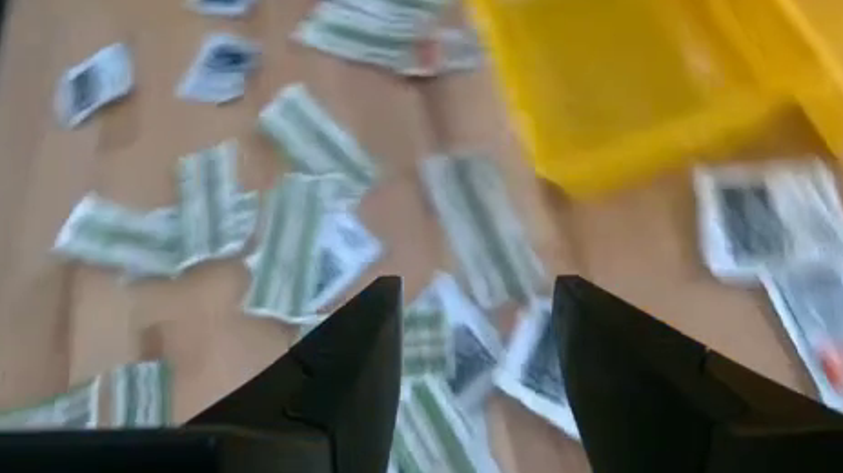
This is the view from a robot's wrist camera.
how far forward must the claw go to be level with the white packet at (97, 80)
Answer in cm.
Around 31.3cm

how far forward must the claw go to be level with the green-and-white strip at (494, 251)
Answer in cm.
Around 15.4cm

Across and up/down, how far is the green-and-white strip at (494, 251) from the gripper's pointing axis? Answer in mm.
Right 19mm / down 65mm

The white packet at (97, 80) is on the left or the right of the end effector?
Left

